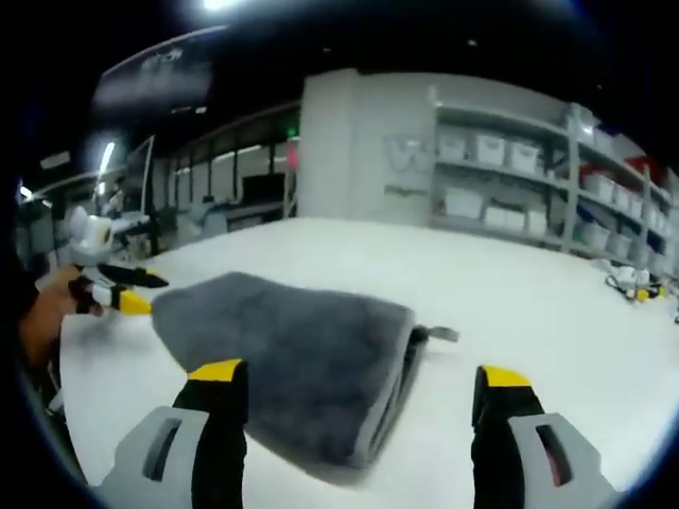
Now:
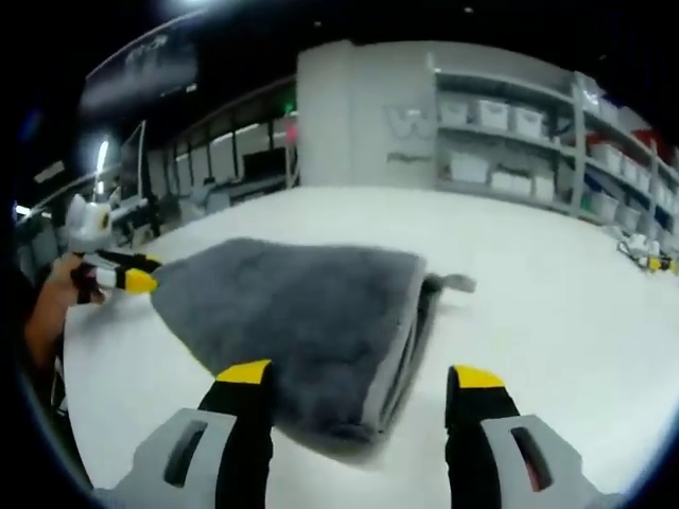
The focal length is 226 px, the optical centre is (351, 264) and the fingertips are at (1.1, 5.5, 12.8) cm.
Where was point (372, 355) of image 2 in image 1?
[363, 400]
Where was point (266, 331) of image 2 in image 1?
[269, 371]
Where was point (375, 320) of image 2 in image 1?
[366, 368]
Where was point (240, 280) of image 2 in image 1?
[242, 319]
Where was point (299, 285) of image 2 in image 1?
[298, 329]
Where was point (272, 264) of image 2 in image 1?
[272, 305]
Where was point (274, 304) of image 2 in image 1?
[275, 347]
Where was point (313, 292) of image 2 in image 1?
[311, 337]
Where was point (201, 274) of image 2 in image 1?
[202, 307]
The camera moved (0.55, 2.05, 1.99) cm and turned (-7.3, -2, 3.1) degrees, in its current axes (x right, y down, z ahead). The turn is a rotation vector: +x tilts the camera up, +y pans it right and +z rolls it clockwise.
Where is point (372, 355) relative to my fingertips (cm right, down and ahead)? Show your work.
Match in image 1: (363, 400)
Lens distortion: too large to triangulate
Depth by eye ≈ 11.9 cm
Right of the camera ≈ 1.1 cm
Down from the camera ≈ 5.1 cm
From the fingertips = (right, down, depth) − fingertips = (1.1, 5.1, 11.9) − (1.1, 5.5, 12.8) = (0.0, -0.4, -0.9) cm
Between the fingers? yes
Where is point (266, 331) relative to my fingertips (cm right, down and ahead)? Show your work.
Match in image 1: (269, 371)
Lens distortion: too large to triangulate
Depth by eye ≈ 15.0 cm
Right of the camera ≈ -6.2 cm
Down from the camera ≈ 4.8 cm
From the fingertips = (right, down, depth) − fingertips = (-6.2, 4.8, 15.0) − (1.1, 5.5, 12.8) = (-7.3, -0.7, 2.2) cm
Between the fingers? no
